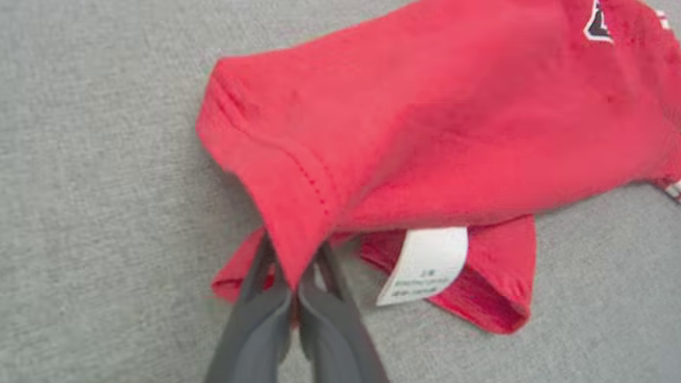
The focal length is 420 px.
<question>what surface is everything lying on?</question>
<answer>gray, fabric-like surface</answer>
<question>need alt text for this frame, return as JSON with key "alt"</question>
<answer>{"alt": "Dark gripper fingers at the edge of a red garment with a white tag"}</answer>
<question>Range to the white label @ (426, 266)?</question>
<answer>14.6 cm</answer>
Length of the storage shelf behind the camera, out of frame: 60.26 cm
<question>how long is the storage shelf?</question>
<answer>The storage shelf is 60.26 cm long.</answer>
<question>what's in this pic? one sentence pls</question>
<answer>A dark gray gripper is at a piece of red fabric that looks like a garment, lying on a gray surface.</answer>
